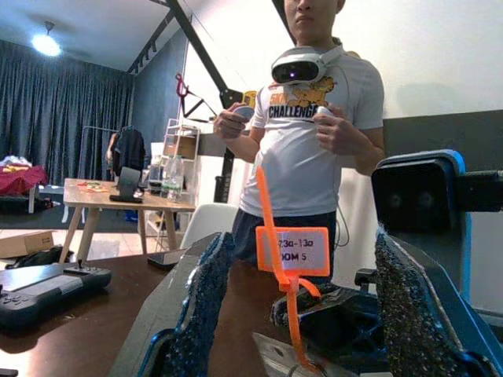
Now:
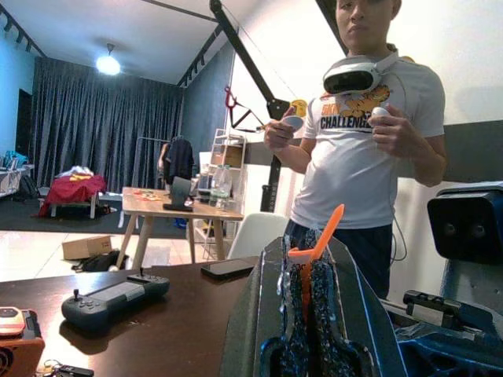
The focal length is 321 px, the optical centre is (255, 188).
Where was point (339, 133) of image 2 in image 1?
[287, 123]
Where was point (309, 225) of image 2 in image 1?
[257, 213]
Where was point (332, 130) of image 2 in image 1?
[280, 119]
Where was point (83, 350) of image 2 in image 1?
[7, 349]
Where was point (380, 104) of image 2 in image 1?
[325, 96]
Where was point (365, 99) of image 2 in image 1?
[311, 89]
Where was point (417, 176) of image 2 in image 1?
[358, 167]
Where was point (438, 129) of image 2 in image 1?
[377, 122]
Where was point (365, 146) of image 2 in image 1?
[310, 136]
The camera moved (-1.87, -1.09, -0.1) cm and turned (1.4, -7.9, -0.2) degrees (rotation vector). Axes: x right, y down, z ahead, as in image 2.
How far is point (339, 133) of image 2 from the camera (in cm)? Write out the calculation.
In image 1: (287, 123)
Lens distortion: small
With the camera's turn undone = (287, 123) rotated by (-1.4, 7.9, 0.2) degrees = (333, 130)
Shift in x = 333 − 339 = -6 px, too small to triangulate
Depth ≈ 99.0 cm
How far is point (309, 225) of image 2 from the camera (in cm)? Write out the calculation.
In image 1: (257, 213)
Lens distortion: small
With the camera's turn undone = (257, 213) rotated by (-1.4, 7.9, 0.2) degrees = (302, 221)
Shift in x = 302 − 309 = -7 px, too small to triangulate
Depth ≈ 103.5 cm
